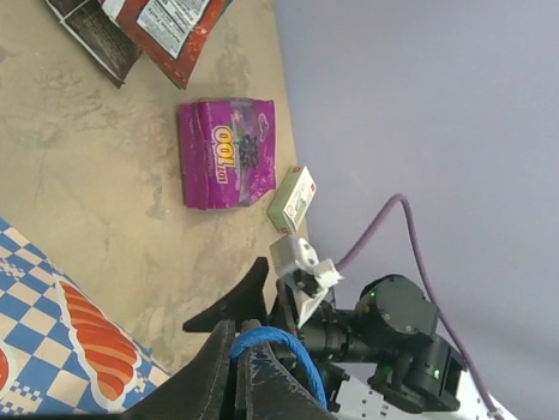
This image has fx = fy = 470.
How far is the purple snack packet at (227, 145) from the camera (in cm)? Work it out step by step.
Physical size ≈ 13.2 cm
Edges: (225, 100), (231, 207)
Apparent size = √((231 - 225)² + (207 - 100)²) = 107 px
Depth = focal length × physical size / apparent size = 470 × 13.2 / 107 = 58.0 cm
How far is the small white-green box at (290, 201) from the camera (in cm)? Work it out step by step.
Physical size ≈ 11.8 cm
Edges: (278, 229), (306, 168)
Apparent size = √((306 - 278)² + (229 - 168)²) = 67 px
Depth = focal length × physical size / apparent size = 470 × 11.8 / 67 = 82.8 cm
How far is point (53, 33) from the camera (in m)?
0.456
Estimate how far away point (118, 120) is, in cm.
52.4
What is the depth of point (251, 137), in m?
0.623
